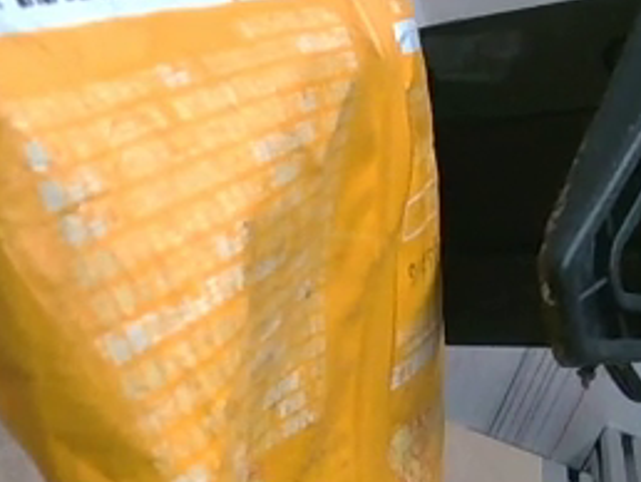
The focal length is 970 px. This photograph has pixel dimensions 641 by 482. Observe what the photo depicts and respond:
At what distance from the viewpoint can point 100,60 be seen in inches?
2.54

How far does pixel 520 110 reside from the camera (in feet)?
0.604

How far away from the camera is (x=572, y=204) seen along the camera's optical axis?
12.9 cm

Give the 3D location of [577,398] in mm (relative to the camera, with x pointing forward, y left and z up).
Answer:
(703, -179, -112)

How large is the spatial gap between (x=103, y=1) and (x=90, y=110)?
0.011m

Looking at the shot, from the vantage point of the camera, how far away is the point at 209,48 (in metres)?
0.079

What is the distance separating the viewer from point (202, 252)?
69mm

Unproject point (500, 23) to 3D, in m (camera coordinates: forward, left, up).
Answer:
(0.191, -0.034, 0.041)

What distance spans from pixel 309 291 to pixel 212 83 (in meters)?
0.027

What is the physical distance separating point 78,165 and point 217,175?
0.054ft

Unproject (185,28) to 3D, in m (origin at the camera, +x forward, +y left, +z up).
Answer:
(0.076, 0.011, 0.017)

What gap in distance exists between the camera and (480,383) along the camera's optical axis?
712 millimetres

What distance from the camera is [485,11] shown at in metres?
0.203

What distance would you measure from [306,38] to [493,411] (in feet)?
2.131

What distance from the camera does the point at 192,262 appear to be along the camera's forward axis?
6.8 centimetres

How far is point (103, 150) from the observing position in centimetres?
6.1

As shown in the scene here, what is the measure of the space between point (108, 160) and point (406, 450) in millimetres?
82

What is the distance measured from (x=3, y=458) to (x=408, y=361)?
1.332 feet

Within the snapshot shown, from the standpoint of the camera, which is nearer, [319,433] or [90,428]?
[90,428]
